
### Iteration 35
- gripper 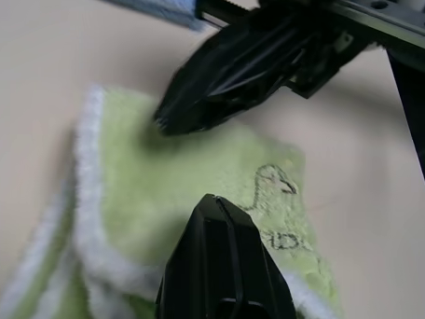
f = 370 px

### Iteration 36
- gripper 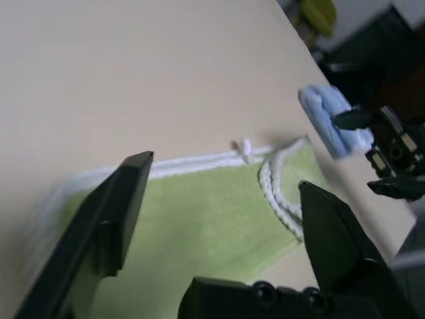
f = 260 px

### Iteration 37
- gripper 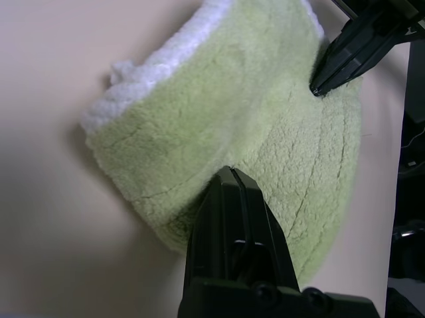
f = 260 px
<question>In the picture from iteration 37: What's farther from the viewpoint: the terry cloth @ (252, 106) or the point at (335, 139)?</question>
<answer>My answer is the point at (335, 139).</answer>
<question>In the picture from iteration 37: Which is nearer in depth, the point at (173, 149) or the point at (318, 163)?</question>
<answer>That's the point at (173, 149).</answer>
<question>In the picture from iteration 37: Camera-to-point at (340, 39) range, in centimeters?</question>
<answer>Its depth is about 18.7cm.</answer>
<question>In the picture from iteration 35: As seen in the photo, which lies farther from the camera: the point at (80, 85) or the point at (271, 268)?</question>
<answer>The point at (80, 85) is more distant.</answer>
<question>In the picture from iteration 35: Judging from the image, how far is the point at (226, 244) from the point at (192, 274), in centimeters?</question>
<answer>The distance is about 1.2cm.</answer>
